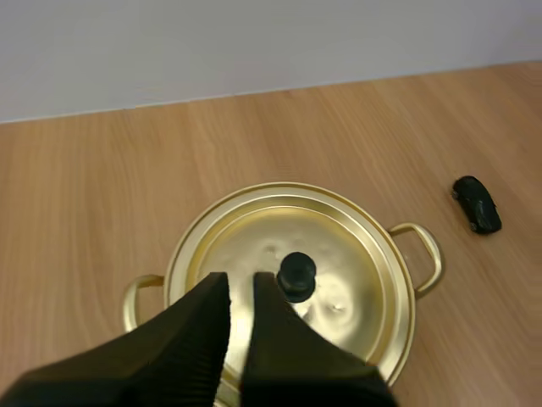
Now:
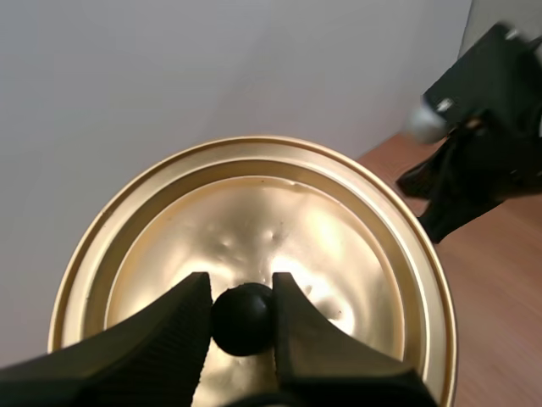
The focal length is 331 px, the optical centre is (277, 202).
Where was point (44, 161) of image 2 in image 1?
out of view
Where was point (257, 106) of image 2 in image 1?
out of view
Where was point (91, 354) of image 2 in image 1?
on the gripper
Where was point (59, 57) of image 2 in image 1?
out of view
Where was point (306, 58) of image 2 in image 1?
out of view
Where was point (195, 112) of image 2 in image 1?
out of view
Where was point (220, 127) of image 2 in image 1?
out of view
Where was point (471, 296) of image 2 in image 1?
[528, 265]
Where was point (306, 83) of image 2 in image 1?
out of view
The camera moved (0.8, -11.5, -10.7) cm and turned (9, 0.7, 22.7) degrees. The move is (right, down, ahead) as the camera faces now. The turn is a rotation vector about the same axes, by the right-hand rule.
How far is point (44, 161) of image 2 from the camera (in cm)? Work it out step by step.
Same point in image 1: out of view, so can't triangulate
Depth by eye ≈ 32.3 cm
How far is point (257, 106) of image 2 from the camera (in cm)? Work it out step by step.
Same point in image 1: out of view, so can't triangulate
Depth by eye ≈ 43.6 cm
